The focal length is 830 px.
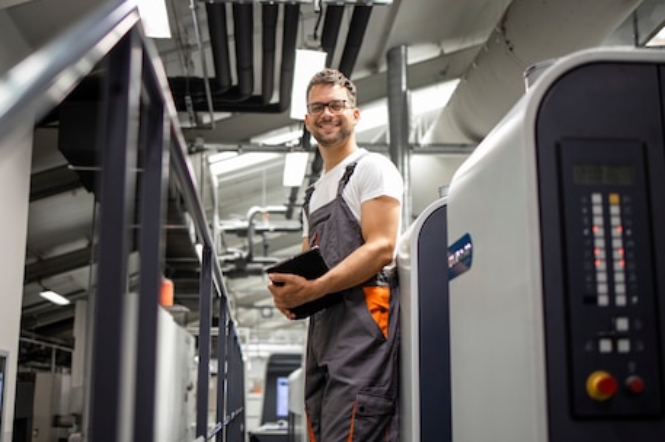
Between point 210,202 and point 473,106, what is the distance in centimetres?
474

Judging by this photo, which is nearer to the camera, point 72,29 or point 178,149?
point 72,29

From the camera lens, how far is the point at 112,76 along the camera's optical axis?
99cm

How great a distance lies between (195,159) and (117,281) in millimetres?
8152

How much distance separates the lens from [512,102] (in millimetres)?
6410

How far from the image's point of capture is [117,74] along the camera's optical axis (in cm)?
100

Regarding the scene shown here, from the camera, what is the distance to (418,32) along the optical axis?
24.9 feet

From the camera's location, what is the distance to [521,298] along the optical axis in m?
1.33

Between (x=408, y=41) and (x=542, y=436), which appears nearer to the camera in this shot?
(x=542, y=436)

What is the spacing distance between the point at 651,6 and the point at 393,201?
480 centimetres

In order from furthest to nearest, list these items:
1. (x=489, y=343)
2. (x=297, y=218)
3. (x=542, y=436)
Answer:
(x=297, y=218) > (x=489, y=343) > (x=542, y=436)

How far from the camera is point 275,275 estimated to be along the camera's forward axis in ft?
6.85

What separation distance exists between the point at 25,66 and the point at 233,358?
15.3 ft

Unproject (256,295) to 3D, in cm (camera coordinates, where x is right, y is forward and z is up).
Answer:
(-168, 1841, -166)

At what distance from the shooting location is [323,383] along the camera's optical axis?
86.0 inches

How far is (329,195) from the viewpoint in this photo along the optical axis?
233 cm

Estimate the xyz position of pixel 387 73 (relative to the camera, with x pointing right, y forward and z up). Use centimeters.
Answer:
(49, 738, 131)

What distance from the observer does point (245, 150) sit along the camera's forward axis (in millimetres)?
8154

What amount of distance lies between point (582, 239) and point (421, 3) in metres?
6.05

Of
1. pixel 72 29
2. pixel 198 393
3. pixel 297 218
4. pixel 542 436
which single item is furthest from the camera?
pixel 297 218

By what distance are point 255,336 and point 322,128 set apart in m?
20.3

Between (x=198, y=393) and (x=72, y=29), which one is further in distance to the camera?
(x=198, y=393)

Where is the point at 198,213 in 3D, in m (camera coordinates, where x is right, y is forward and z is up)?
(-0.33, 2.03, 0.02)
